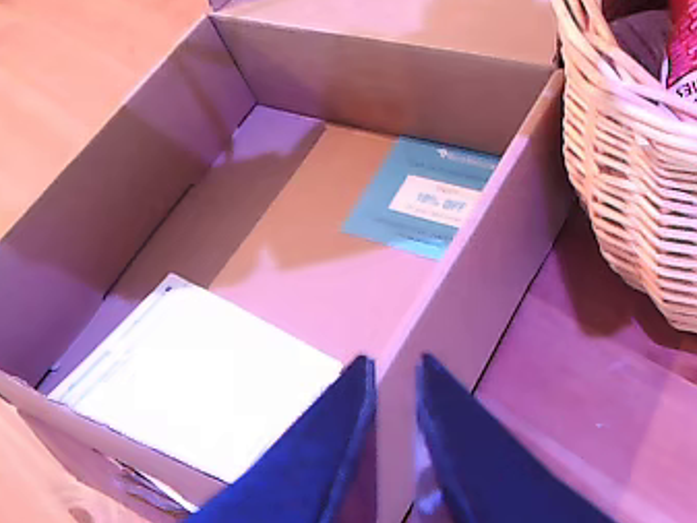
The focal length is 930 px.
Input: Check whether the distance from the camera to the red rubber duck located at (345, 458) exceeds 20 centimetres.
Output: I don't see any red rubber duck in this image.
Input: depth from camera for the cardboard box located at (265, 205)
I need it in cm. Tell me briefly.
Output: The cardboard box located at (265, 205) sits about 46.3 centimetres away.
